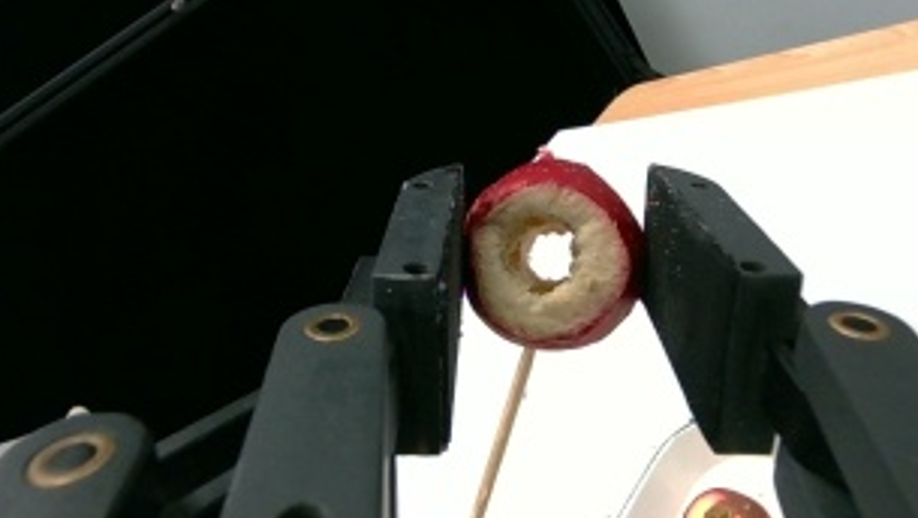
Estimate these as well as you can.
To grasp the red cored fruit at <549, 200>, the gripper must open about 1.0 inches.
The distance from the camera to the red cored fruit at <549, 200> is 3.5 inches.
